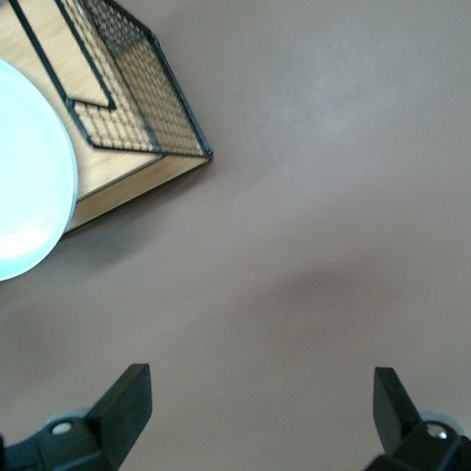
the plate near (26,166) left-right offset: Left: 8 in
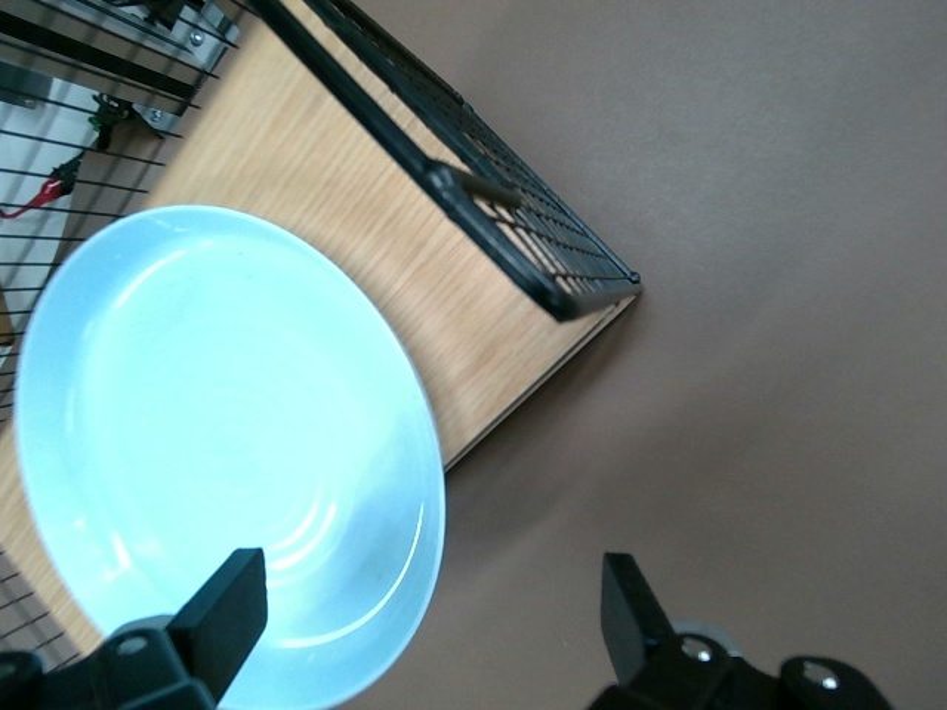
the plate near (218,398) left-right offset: Left: 4 in
